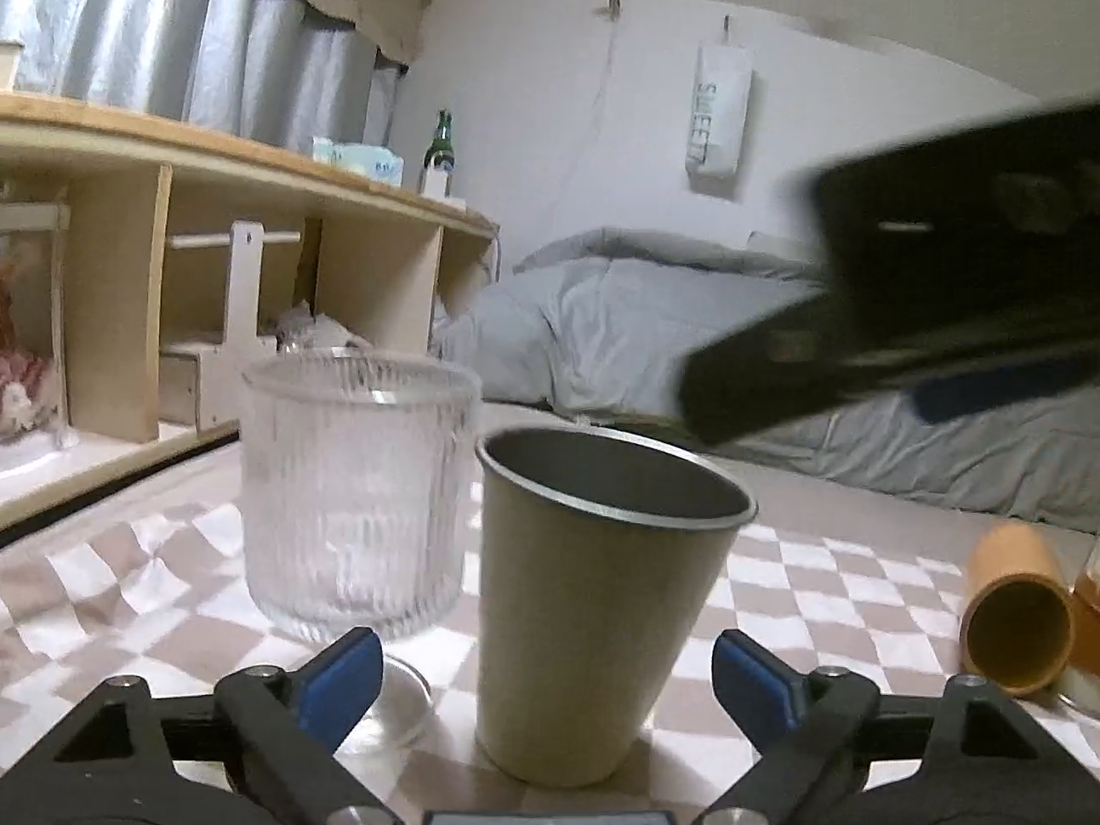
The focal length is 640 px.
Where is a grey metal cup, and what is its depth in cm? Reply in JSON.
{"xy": [591, 602], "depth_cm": 16.4}
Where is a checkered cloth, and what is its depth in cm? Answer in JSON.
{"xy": [125, 585], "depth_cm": 30.7}
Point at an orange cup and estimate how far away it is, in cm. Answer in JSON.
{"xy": [1017, 621], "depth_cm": 29.4}
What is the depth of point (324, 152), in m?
0.907
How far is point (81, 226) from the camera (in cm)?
42.4
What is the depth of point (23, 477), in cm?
37.4
